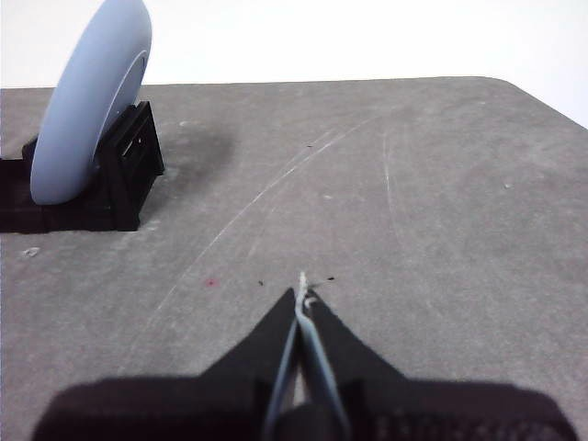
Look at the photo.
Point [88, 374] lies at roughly 24.3 cm from the camera.
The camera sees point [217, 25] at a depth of 68.8 cm.
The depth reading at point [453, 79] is 74.8 cm.
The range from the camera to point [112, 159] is 33.2 cm.
